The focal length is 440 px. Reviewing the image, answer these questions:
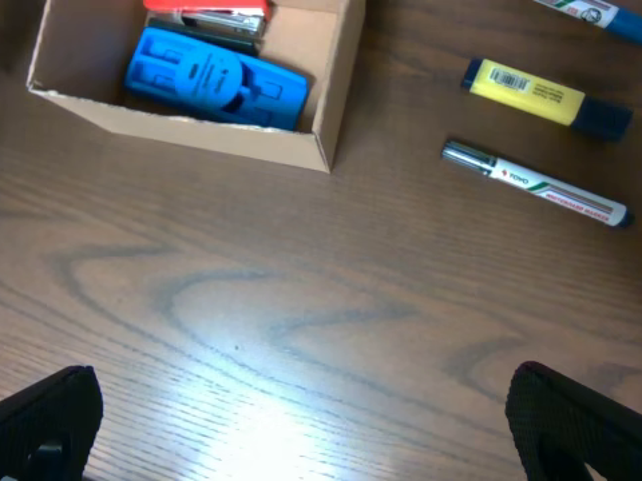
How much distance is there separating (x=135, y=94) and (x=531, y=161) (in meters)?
0.316

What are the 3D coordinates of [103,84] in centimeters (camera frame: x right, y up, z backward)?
(-17.2, 12.3, -33.2)

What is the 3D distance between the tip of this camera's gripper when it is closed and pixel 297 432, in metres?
0.262

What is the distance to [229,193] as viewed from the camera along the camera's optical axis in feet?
1.142

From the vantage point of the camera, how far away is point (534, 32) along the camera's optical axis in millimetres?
336

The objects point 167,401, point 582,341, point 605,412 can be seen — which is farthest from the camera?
point 167,401

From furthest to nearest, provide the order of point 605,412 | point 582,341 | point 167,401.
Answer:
1. point 167,401
2. point 582,341
3. point 605,412

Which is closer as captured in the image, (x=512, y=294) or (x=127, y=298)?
(x=512, y=294)

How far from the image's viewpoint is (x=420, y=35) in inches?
13.52

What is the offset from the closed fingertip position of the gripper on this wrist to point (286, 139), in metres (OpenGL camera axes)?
(-0.016, 0.095, -0.166)

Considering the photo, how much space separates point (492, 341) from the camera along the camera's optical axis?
0.324 m

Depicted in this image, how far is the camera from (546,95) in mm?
316

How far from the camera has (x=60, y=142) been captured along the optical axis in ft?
1.193

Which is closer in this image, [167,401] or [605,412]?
[605,412]

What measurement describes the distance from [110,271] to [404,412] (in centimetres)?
26.0

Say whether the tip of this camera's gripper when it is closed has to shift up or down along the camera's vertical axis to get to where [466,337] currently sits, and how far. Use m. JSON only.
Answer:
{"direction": "down", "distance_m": 0.037}

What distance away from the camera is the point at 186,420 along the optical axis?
1.112ft

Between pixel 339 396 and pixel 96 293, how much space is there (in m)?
0.215

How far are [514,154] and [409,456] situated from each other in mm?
238

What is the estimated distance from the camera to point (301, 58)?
349mm

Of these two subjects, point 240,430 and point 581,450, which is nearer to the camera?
point 581,450

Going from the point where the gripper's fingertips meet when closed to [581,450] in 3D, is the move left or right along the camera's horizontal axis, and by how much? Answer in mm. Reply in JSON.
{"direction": "right", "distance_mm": 47}

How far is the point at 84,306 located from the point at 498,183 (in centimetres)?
34.5

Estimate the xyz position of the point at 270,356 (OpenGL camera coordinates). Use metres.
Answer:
(-0.039, -0.090, -0.337)

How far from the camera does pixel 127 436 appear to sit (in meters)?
0.342

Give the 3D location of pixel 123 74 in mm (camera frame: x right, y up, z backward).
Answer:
(-167, 141, -356)

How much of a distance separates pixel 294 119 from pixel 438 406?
24.1 cm
